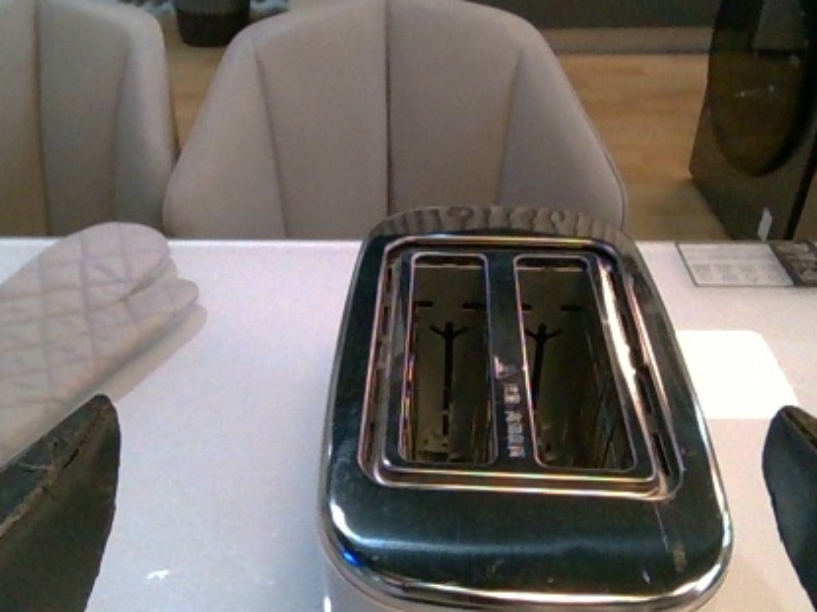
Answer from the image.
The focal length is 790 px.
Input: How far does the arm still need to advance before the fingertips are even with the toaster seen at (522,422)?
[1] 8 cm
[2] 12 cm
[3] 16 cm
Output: 3
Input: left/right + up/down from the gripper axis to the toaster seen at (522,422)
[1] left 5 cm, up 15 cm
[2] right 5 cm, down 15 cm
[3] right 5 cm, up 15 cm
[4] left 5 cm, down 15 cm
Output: 2
